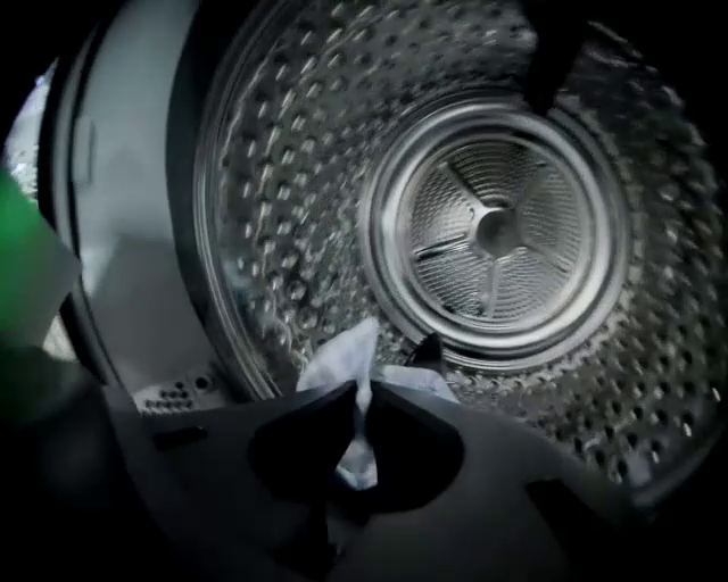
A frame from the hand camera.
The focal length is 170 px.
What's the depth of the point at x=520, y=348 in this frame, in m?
Estimated at 0.291 meters.
